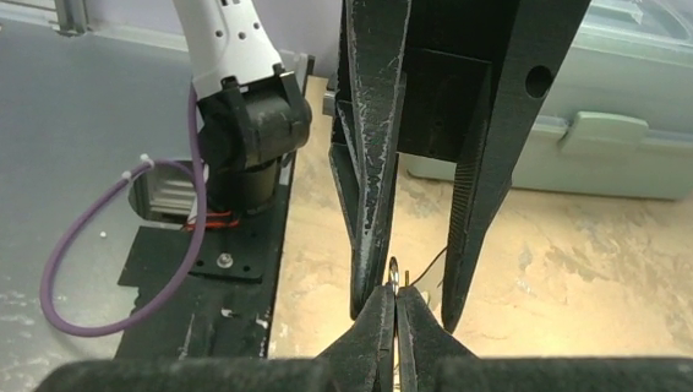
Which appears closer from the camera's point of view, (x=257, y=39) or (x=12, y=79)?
(x=257, y=39)

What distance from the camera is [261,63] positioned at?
0.45 meters

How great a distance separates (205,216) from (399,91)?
0.35 m

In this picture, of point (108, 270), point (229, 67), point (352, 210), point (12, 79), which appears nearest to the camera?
point (352, 210)

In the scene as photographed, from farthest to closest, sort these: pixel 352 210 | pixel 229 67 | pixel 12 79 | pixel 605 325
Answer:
1. pixel 12 79
2. pixel 605 325
3. pixel 229 67
4. pixel 352 210

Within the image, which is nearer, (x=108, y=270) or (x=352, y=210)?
(x=352, y=210)

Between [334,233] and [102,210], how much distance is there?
217 mm

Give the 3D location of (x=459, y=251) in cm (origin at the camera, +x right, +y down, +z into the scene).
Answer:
(3.4, 1.7, 15.8)

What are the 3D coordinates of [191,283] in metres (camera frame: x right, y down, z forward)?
(-0.132, 0.075, 0.478)

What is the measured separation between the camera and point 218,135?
0.45 metres

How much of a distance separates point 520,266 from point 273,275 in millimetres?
259

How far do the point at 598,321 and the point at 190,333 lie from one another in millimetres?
388

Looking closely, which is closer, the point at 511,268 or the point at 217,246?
the point at 217,246

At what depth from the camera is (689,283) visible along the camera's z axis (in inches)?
22.78

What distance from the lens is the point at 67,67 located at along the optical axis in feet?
2.15

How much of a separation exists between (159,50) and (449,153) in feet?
1.97

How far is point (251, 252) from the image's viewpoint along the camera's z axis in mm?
505

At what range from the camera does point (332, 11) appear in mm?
710

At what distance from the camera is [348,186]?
0.20 m

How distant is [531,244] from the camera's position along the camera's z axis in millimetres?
583

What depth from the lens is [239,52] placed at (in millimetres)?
436

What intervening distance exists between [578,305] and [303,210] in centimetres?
30.3

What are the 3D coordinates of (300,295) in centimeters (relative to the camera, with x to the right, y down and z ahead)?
(-4.0, 9.0, 49.3)
